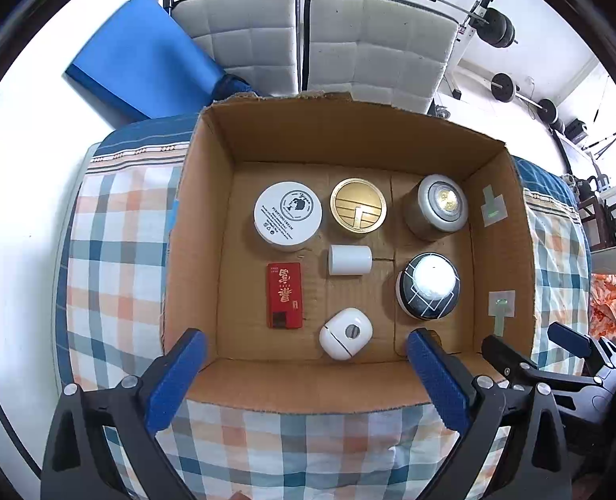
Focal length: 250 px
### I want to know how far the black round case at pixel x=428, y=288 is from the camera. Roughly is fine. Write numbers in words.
Two hundred forty millimetres.

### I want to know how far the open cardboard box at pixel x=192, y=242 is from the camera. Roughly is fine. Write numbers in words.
One hundred ninety-five millimetres.

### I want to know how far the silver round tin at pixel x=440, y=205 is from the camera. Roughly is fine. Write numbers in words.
Two hundred thirty-one millimetres.

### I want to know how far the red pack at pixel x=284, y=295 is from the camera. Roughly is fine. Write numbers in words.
Two hundred fifty-two millimetres.

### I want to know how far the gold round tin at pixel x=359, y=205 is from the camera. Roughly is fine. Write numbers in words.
Two hundred fifty-nine millimetres.

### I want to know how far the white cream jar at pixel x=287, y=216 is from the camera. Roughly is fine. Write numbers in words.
Two hundred forty millimetres.

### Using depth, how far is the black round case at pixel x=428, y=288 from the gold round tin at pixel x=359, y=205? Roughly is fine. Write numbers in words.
One hundred seventeen millimetres.

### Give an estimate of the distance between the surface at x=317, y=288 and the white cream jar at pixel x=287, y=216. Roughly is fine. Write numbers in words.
Eighty-five millimetres.

